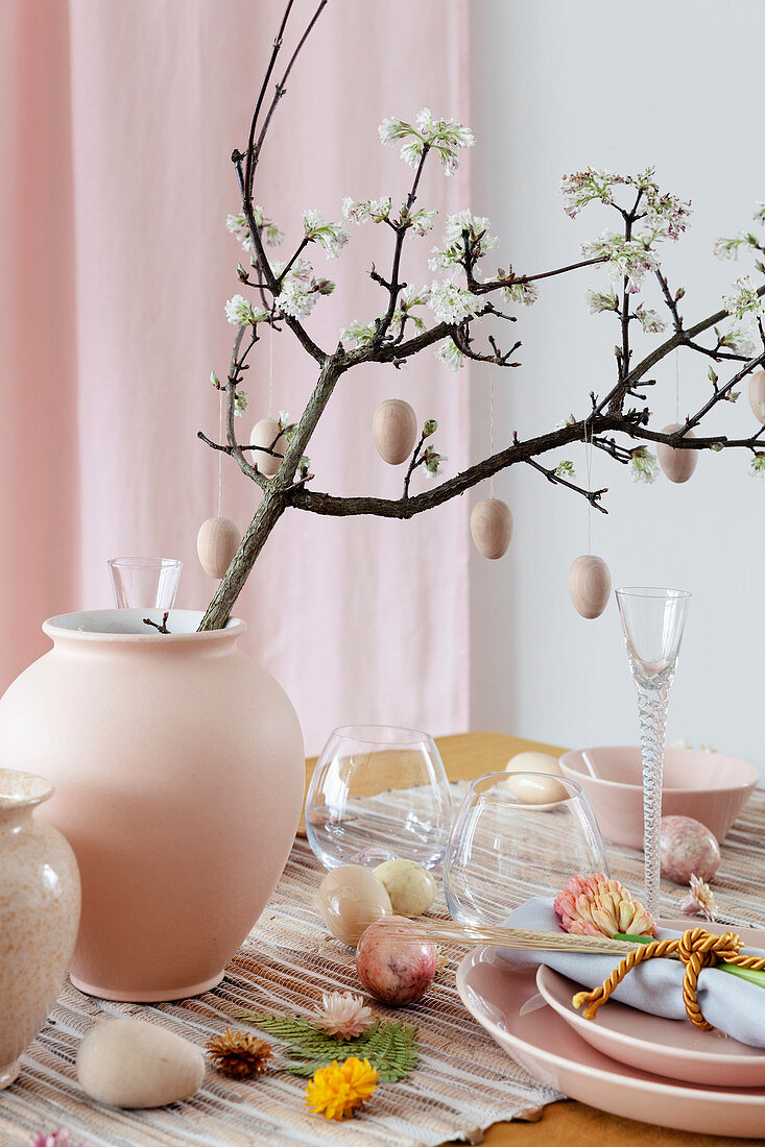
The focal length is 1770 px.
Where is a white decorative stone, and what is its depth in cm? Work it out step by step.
Location: (138, 1065)
Edges: (77, 1056), (204, 1073)
Apparent span = √((204 − 77)² + (1073 − 1056)²) = 128 px
Actual span ≈ 6.8 cm
Distance from the camera = focal length × actual span / apparent span = 1770 × 6.8 / 128 = 94.0 cm
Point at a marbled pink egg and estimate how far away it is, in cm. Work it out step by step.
Location: (396, 961)
Edges: (387, 918), (406, 1002)
Apparent span = √((406 − 387)² + (1002 − 918)²) = 86 px
Actual span ≈ 5.3 cm
Distance from the camera = focal length × actual span / apparent span = 1770 × 5.3 / 86 = 109.1 cm
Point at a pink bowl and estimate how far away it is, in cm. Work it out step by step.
Location: (680, 789)
Edges: (563, 773), (749, 791)
Apparent span = √((749 − 563)² + (791 − 773)²) = 187 px
Actual span ≈ 14.6 cm
Distance from the camera = focal length × actual span / apparent span = 1770 × 14.6 / 187 = 138.2 cm
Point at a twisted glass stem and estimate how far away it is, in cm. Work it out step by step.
Location: (651, 783)
Edges: (651, 689), (653, 914)
Apparent span = √((653 − 651)² + (914 − 689)²) = 225 px
Actual span ≈ 14.9 cm
Distance from the camera = focal length × actual span / apparent span = 1770 × 14.9 / 225 = 117.2 cm
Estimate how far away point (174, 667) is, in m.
1.063
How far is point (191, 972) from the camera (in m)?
1.068
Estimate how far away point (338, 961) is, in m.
1.136
